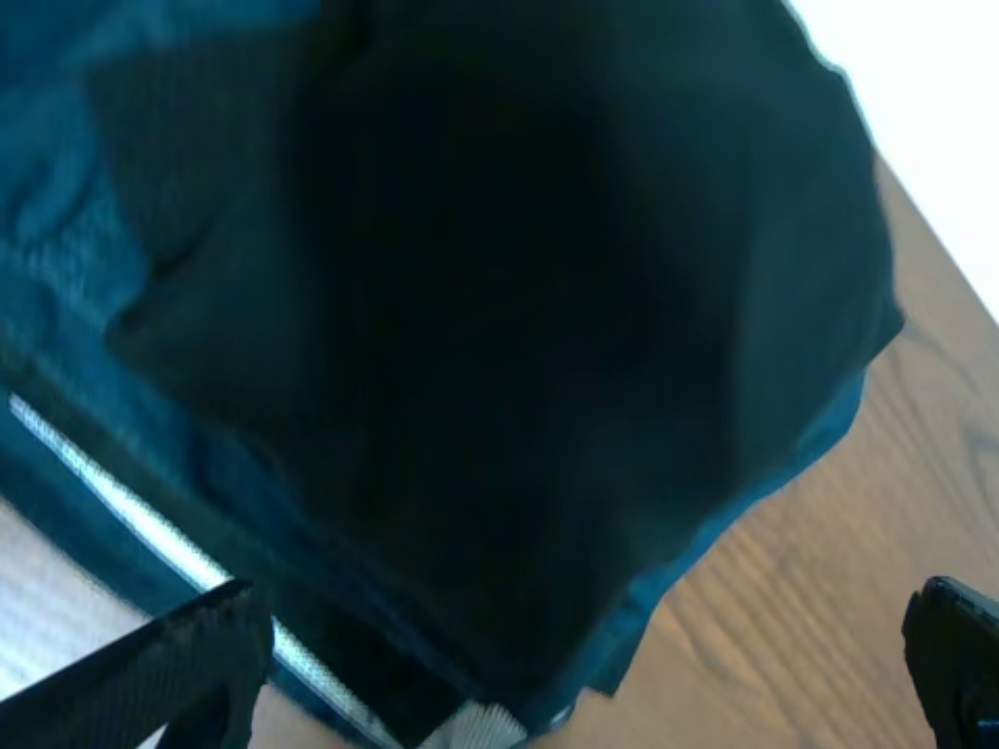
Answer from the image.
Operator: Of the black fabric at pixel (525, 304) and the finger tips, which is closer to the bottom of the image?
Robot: The finger tips
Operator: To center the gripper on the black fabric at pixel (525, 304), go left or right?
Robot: Left
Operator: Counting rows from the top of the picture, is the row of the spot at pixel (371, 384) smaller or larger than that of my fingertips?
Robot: Smaller
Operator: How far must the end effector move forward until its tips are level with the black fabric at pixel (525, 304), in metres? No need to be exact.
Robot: 0.09 metres
